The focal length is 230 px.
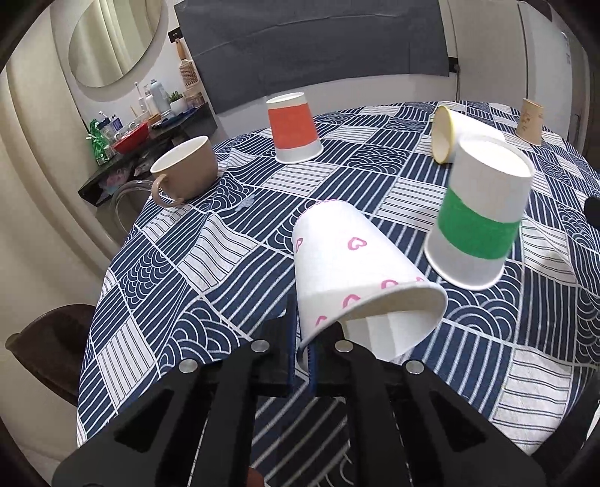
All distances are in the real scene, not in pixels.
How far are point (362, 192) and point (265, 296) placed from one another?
0.143 meters

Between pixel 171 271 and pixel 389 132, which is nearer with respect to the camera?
pixel 171 271

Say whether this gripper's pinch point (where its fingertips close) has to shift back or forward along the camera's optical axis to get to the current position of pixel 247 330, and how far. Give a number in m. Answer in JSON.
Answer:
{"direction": "forward", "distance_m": 0.023}

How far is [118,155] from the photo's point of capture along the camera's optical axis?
68.8 cm

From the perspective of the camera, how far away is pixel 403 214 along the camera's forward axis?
0.638ft

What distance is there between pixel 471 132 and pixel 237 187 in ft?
0.981

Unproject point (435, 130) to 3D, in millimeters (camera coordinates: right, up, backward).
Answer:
(176, 148, -236)

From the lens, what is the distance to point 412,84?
2.588 ft

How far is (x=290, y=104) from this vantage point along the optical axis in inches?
10.05

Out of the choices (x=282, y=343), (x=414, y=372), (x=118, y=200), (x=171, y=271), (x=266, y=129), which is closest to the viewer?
(x=414, y=372)

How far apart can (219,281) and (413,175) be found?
0.229m

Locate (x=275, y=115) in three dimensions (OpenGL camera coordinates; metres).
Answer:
(-0.031, 0.168, -0.269)

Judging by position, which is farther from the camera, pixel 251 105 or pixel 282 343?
pixel 251 105

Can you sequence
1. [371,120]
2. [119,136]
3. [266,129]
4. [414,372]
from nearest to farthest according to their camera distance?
[414,372], [371,120], [266,129], [119,136]

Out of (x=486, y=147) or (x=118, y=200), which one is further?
(x=118, y=200)

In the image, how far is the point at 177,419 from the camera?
0.043m

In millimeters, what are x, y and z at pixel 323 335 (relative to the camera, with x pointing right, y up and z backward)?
(9, -35, -85)

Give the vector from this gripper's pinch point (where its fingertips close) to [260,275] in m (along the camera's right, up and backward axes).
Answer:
(-0.030, 0.010, -0.053)

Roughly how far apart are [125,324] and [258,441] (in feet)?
0.581

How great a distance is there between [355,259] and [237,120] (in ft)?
3.257

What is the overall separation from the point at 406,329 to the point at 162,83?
1.124 m

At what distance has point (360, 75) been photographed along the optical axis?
0.767m

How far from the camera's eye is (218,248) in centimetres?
21.4

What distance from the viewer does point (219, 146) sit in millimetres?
452

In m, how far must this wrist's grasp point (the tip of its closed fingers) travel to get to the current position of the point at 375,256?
0.055

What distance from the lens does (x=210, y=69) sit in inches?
27.32

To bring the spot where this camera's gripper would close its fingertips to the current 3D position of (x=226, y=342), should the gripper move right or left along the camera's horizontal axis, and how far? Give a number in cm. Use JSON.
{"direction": "left", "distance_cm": 5.2}
